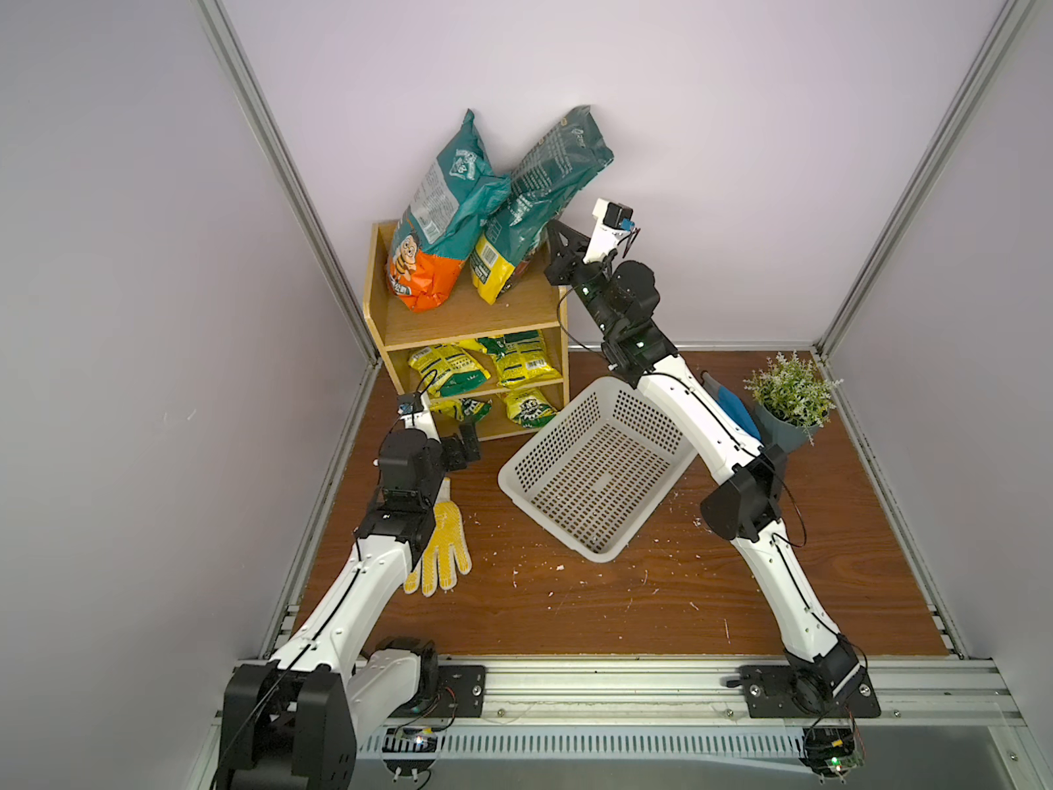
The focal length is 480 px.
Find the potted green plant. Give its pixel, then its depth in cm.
(793, 399), 91.4 cm
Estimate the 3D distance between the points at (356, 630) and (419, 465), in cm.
21.1
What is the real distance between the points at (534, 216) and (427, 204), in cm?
17.6
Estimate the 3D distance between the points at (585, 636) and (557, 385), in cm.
45.5
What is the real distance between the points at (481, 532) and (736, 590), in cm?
48.1
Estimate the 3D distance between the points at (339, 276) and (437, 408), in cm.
37.8
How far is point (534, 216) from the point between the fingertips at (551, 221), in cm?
3.1
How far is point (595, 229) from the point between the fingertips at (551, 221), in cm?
10.1
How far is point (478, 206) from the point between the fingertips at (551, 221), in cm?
11.3
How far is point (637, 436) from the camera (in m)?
1.049
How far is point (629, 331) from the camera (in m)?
0.679
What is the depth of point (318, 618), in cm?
47.2
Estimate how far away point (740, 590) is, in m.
0.847
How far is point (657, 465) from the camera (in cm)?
100.8
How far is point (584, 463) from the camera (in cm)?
101.5
